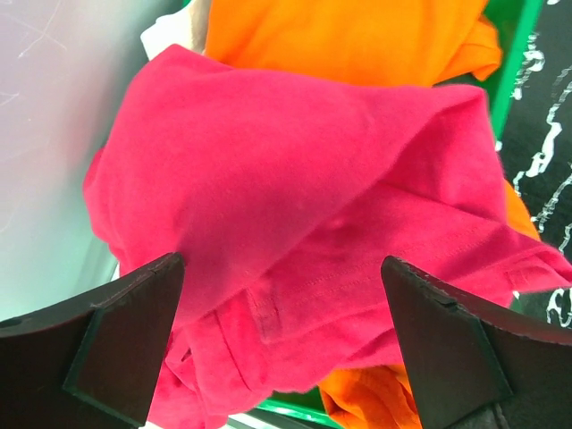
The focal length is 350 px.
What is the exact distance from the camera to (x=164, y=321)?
12.6cm

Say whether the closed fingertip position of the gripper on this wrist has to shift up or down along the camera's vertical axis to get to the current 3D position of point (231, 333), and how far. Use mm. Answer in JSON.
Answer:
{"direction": "down", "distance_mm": 42}

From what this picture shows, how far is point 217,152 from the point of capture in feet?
0.502

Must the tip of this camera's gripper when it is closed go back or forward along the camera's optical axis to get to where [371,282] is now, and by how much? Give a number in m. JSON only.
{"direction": "forward", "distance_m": 0.024}

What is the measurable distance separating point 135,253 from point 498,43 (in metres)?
0.287

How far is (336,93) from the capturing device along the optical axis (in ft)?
0.501

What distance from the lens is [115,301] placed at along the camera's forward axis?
0.297 feet

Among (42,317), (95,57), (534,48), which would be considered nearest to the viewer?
(42,317)

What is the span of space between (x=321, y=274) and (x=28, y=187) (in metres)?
0.175

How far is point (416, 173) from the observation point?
0.554ft

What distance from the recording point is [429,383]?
0.333ft

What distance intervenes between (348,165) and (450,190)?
6.1 centimetres

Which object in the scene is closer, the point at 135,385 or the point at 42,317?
the point at 42,317

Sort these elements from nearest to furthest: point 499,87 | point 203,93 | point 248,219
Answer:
1. point 248,219
2. point 203,93
3. point 499,87

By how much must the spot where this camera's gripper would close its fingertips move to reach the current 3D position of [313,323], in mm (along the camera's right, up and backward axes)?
(15, -33, -22)

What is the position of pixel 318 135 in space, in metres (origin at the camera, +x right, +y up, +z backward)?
(0.013, 0.033, -0.141)

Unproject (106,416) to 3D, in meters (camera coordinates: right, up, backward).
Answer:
(-0.046, -0.050, -0.088)

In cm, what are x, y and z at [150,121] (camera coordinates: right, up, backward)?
(-6.8, 4.8, -17.1)

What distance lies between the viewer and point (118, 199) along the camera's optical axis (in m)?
0.178

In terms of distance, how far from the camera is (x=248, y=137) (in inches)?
5.92

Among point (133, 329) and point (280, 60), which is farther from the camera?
point (280, 60)

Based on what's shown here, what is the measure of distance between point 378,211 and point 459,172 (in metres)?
0.042

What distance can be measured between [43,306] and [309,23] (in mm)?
288

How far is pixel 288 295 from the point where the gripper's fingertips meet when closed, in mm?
28

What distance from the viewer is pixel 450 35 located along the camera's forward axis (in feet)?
0.807

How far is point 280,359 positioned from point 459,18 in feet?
0.843

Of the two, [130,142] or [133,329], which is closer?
[133,329]
